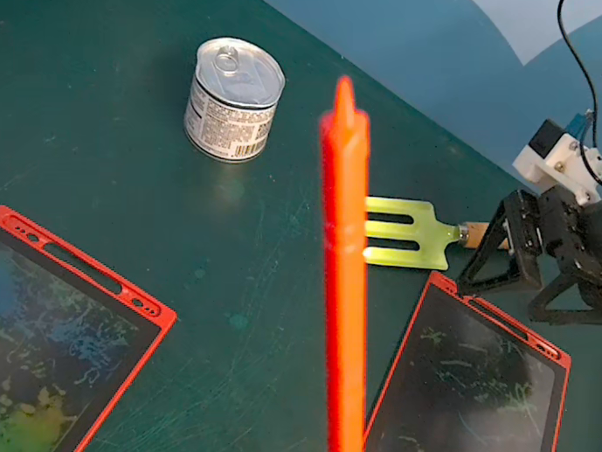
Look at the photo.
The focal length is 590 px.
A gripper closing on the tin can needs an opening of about 0.068 m.
